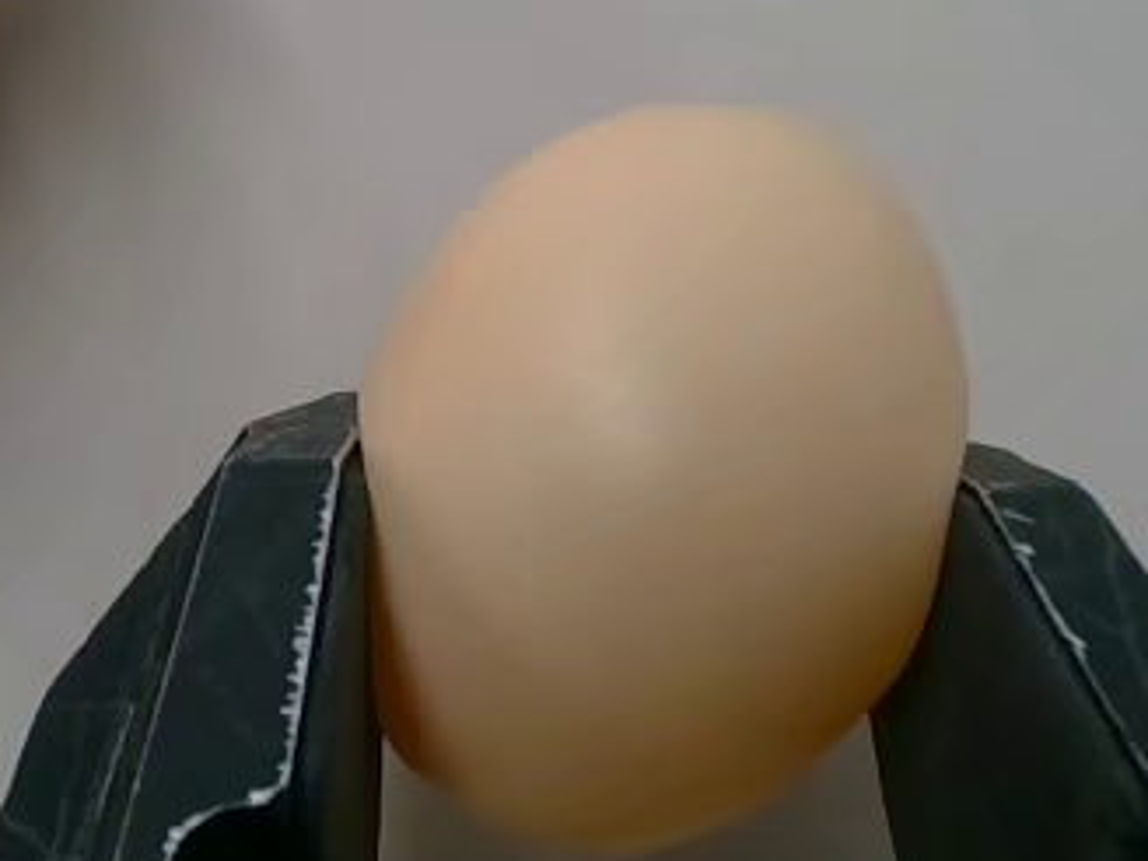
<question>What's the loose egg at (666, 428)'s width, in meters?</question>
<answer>~0.034 m.</answer>
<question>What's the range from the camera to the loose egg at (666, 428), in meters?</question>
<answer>~0.073 m.</answer>
